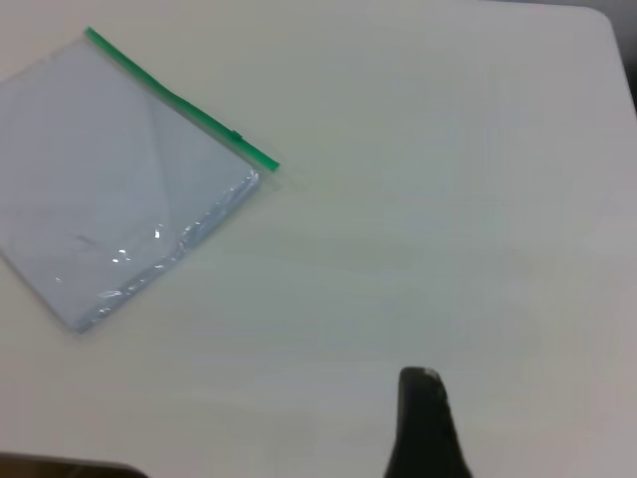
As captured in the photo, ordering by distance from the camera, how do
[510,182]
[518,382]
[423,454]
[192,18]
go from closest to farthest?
[423,454] → [518,382] → [510,182] → [192,18]

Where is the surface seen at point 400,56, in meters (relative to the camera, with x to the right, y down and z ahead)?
(0.096, -0.207, 0.671)

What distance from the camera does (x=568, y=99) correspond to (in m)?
0.635

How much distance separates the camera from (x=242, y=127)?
619mm

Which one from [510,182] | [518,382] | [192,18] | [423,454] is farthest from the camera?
[192,18]

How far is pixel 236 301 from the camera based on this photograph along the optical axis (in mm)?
519

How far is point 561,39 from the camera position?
2.240ft

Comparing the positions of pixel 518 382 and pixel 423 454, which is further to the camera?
pixel 518 382

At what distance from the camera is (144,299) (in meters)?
0.520

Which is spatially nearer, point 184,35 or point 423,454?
point 423,454

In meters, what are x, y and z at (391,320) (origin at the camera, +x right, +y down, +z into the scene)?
(0.066, 0.064, 0.508)

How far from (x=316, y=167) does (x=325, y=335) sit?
0.176 metres

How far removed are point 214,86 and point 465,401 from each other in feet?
1.338

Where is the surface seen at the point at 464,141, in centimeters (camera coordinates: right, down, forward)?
(15.1, -10.2, 60.7)

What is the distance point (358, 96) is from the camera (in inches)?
25.23

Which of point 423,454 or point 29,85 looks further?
point 29,85

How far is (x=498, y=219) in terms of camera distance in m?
0.559

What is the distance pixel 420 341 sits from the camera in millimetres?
498

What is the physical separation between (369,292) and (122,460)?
23.4 centimetres

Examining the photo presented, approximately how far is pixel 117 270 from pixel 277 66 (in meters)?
0.286

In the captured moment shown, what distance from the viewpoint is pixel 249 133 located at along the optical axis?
0.615 meters

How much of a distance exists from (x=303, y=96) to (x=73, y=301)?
1.008ft

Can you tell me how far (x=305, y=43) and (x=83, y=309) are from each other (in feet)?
1.235
